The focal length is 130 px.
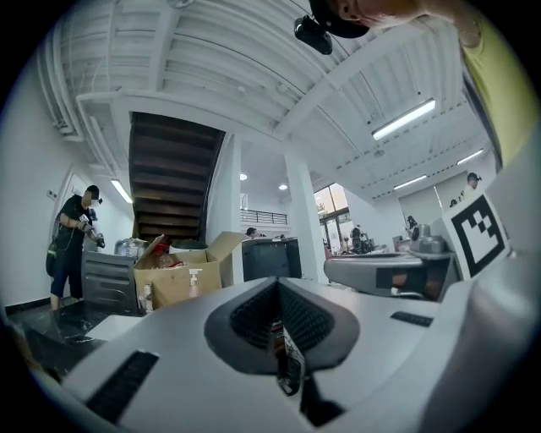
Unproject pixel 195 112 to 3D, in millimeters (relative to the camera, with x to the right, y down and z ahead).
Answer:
(-846, -1150, 1069)

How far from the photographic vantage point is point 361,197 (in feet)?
13.031

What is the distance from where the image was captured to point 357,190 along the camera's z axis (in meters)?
3.672

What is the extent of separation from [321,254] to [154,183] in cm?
253.8

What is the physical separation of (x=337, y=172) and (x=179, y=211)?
3.496 metres

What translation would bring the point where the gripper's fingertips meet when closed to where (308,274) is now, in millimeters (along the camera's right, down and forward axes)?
(417, 631, 1269)

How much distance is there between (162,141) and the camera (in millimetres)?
1276

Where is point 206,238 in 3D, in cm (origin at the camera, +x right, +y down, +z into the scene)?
(-133.0, 45.9, 243.4)

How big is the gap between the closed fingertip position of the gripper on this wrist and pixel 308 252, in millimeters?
1419

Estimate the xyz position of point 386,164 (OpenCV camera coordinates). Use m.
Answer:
(3.012, -1.344, 2.534)

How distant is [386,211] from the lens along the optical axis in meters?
4.306

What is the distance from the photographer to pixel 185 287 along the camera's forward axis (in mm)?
609

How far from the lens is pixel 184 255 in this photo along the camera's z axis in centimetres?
105.7

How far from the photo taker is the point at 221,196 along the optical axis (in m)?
1.604

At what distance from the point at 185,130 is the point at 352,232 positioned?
5.265 metres

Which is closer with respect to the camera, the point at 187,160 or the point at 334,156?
the point at 187,160

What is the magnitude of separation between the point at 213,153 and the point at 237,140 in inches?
18.94

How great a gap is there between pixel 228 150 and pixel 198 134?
469 millimetres

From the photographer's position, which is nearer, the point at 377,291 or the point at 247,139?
the point at 377,291

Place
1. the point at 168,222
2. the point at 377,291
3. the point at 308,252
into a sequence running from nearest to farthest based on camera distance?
the point at 377,291, the point at 308,252, the point at 168,222

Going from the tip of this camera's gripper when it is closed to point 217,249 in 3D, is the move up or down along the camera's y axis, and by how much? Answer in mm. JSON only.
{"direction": "down", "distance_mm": 218}

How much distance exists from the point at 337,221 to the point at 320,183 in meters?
2.122

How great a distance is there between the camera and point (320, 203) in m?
6.624

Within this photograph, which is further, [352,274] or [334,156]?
[334,156]

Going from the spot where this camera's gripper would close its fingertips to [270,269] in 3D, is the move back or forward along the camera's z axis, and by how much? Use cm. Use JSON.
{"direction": "forward", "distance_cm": 119.9}

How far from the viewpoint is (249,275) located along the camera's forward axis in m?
1.272

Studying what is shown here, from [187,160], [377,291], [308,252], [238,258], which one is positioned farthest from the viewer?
[187,160]
